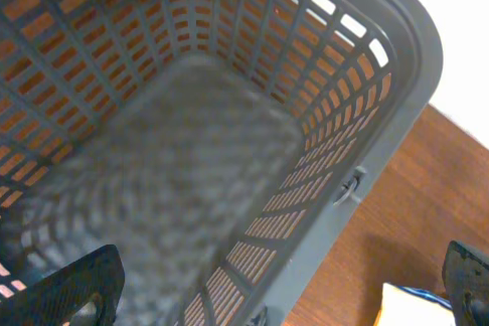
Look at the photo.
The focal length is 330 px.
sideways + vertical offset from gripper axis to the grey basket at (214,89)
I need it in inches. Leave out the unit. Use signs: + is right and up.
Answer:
[-4.1, -2.6]
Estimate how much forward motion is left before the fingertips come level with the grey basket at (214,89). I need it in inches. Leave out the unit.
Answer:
15.7
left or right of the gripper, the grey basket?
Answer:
left
